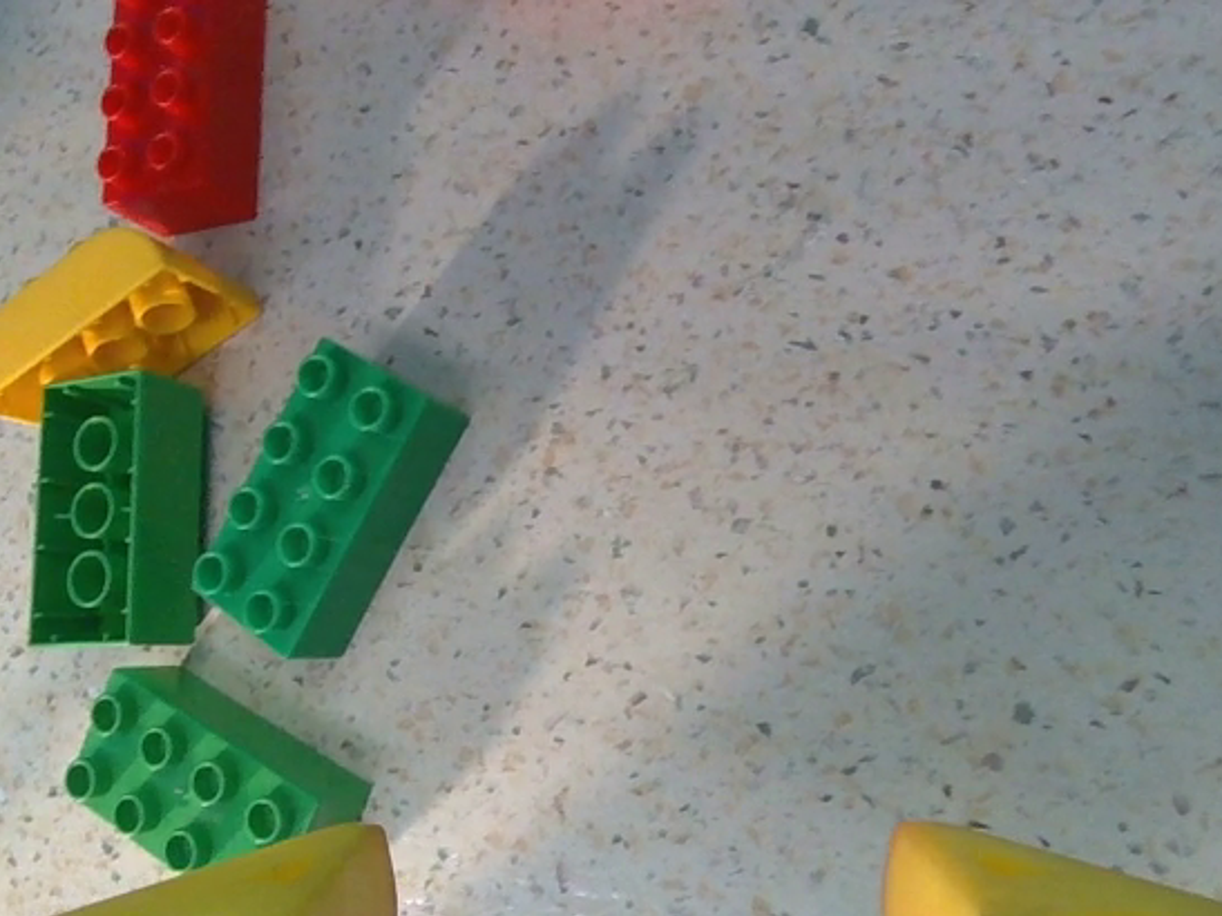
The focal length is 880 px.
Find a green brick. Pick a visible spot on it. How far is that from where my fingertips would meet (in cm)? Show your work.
Where the fingertips would meet: pixel (637, 870), depth ≈ 9.3 cm
Green brick: pixel (121, 436), depth ≈ 20.4 cm
Ahead = object depth - fingertip depth = 20.4 - 9.3 = 11.1 cm
Right of the fingertips ≈ -12.0 cm
Down from the fingertips ≈ -6.0 cm
Distance = sqrt(ahead^2 + right^2 + down^2) = sqrt(11.1^2 + (-12.0)^2 + (-6.0)^2) = 17.4 cm
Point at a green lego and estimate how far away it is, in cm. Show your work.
Pixel: (360, 445)
Edges: (257, 633), (393, 377)
Apparent size = sqrt((393 - 257)^2 + (633 - 377)^2) = 290 px
Real size ≈ 6.1 cm
Distance from the camera = focal length * real size / apparent size = 880 * 6.1 / 290 = 18.5 cm
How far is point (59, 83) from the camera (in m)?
0.252
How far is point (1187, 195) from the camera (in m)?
0.156
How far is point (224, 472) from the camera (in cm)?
21.8
